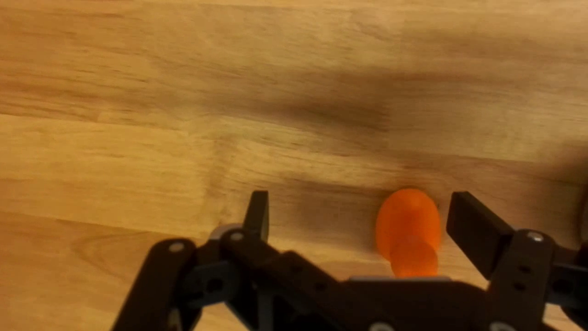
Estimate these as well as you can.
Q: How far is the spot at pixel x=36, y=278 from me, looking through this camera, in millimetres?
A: 278
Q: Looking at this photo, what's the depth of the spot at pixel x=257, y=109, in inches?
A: 8.2
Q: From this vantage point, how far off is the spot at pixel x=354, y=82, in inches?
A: 7.6
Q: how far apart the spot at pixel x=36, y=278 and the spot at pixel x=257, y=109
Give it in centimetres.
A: 24.0
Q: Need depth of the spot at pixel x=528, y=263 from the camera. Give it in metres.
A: 0.094
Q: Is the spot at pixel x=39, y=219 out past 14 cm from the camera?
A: yes
